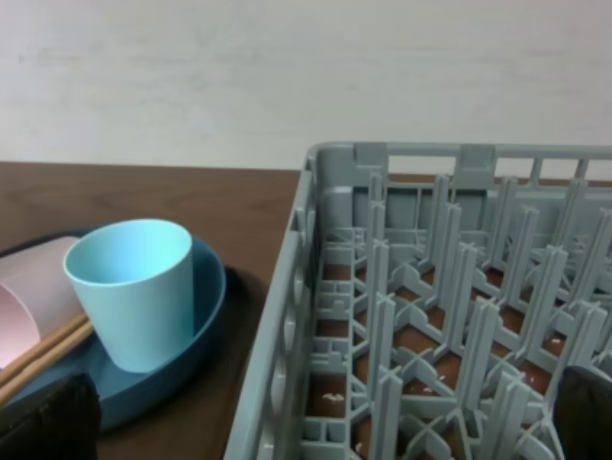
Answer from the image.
Which direction, left or right, do you sweep the light blue cup at 128,260 to get it farther from the gripper, as the camera sees it?
left
For someone facing the camera, would it be right to tell them the light blue cup at 128,260 is on their right compared to the pink cup at 12,299?
no
Which side border of the image, left or right, has more space between it and the pink cup at 12,299?
right
